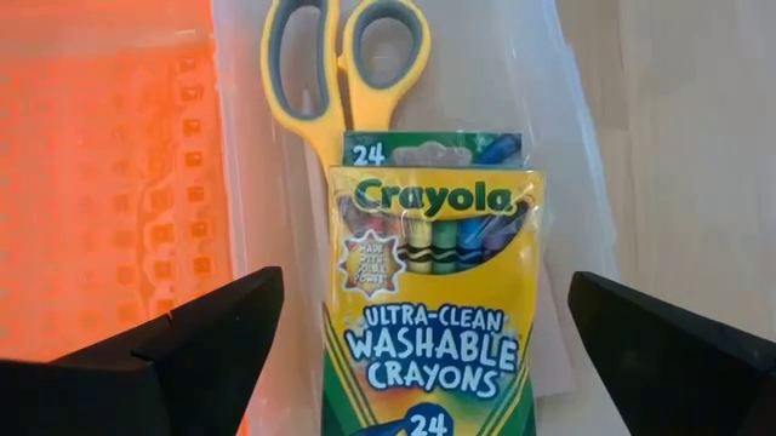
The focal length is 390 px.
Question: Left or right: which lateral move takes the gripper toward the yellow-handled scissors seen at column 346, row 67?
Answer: Left

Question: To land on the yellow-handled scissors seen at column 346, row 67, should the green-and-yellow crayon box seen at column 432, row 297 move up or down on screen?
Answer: Up

